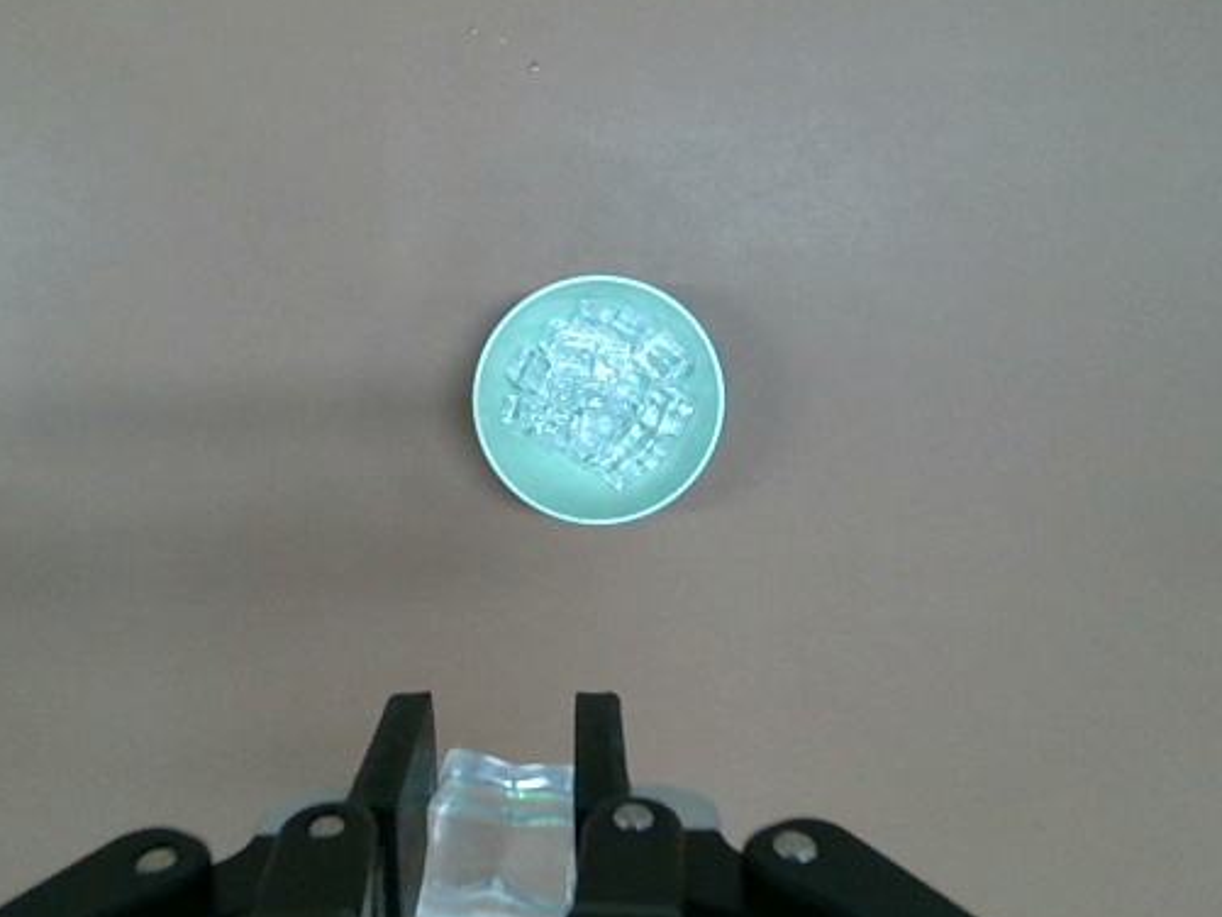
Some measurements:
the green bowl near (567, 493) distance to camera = 53.4cm
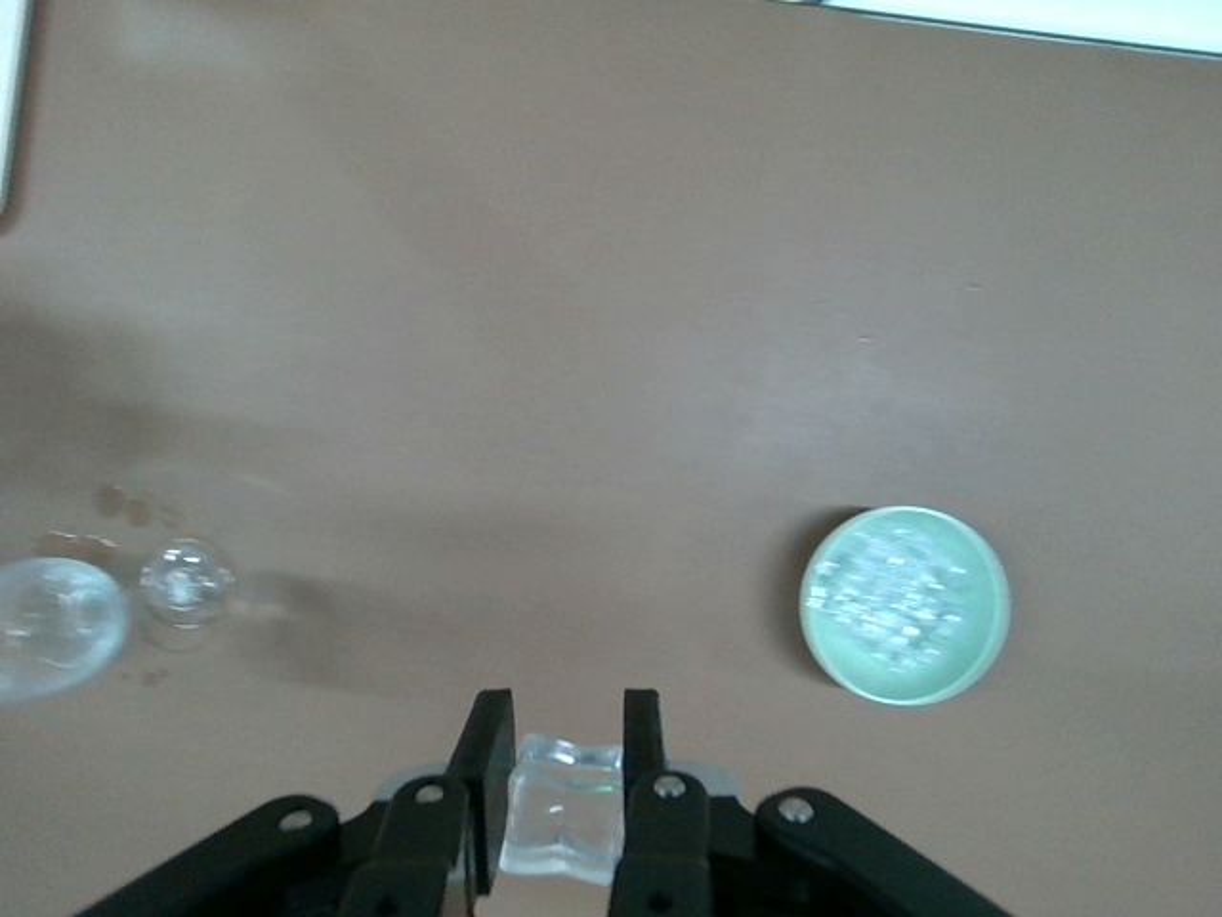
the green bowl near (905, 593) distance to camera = 52.6cm
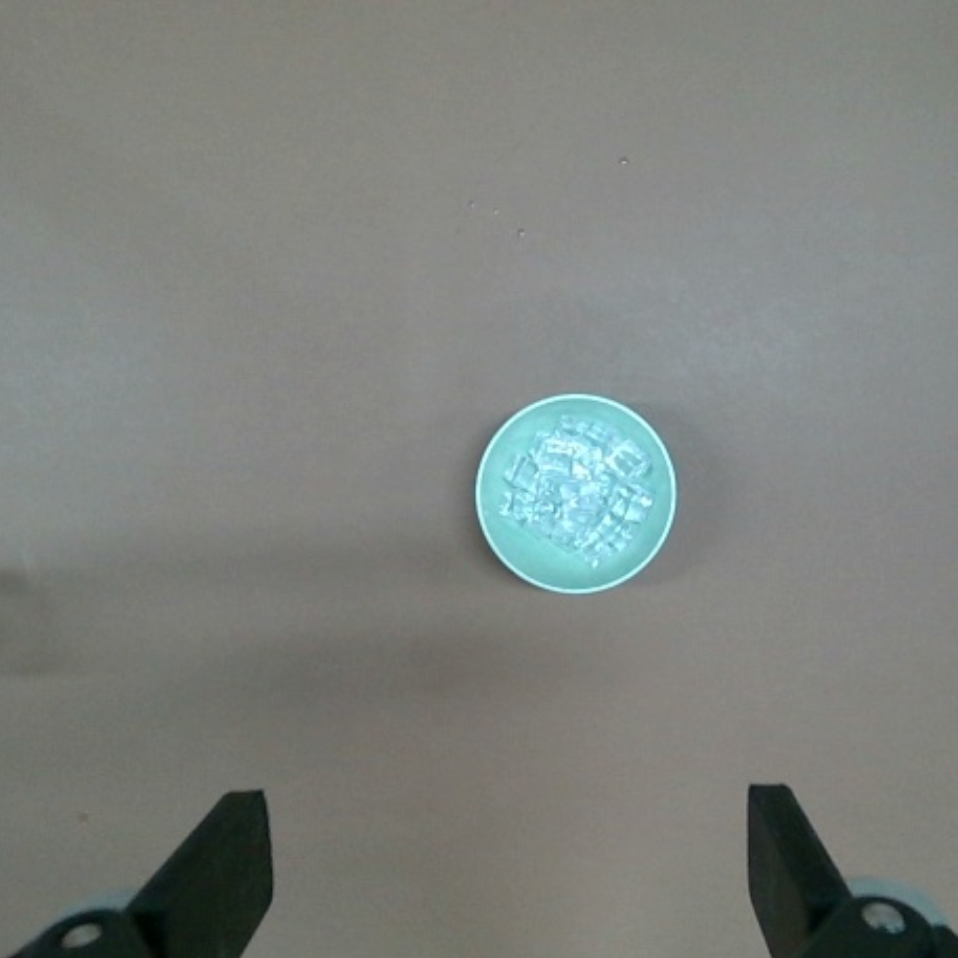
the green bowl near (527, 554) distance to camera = 57.3cm
